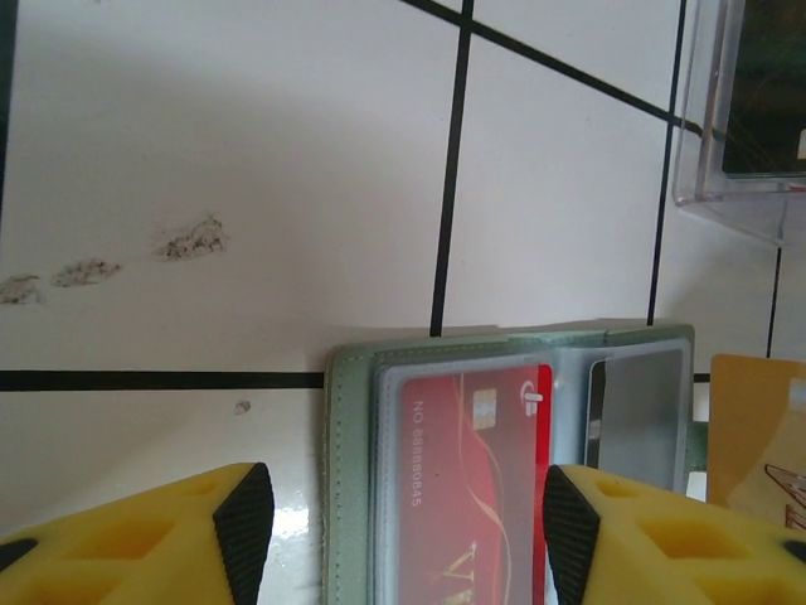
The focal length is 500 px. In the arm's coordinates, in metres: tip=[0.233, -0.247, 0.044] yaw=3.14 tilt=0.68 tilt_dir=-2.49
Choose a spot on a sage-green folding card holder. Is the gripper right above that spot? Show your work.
Sage-green folding card holder: pixel (354, 364)
Where the gripper would land: (339, 441)
Offset right in the picture ≈ 0.006 m
Offset up in the picture ≈ 0.017 m
Picture right, in the arm's axes = (cos(yaw), sin(yaw)) = (cos(3.14), sin(3.14)) = (-1.000, 0.002)
Picture up, in the arm's axes = (-sin(yaw), cos(yaw)) = (-0.002, -1.000)
Move = offset right * picture right + offset up * picture up = 0.006 * (-1.000, 0.002) + 0.017 * (-0.002, -1.000) = (-0.006, -0.017) m
New position = tip + move = (0.233, -0.247) + (-0.006, -0.017) = (0.227, -0.264) m
Length of the move = sqrt((-0.006)^2 + (-0.017)^2) = 0.018 m
Lined up (within 0.02 m)? 0.018 < 0.02, so yes
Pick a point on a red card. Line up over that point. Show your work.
Red card: pixel (474, 427)
Where the gripper would land: (339, 441)
Offset right in the picture ≈ 0.039 m
Offset up in the picture ≈ -0.003 m
Picture right, in the arm's axes = (cos(yaw), sin(yaw)) = (cos(3.14), sin(3.14)) = (-1.000, 0.002)
Picture up, in the arm's axes = (-sin(yaw), cos(yaw)) = (-0.002, -1.000)
Move = offset right * picture right + offset up * picture up = 0.039 * (-1.000, 0.002) + (-0.003) * (-0.002, -1.000) = (-0.039, 0.003) m
New position = tip + move = (0.233, -0.247) + (-0.039, 0.003) = (0.194, -0.244) m
Length of the move = sqrt((-0.039)^2 + 0.003^2) = 0.039 m
Already lined up (within 0.02 m)? 0.039 >= 0.02, so no
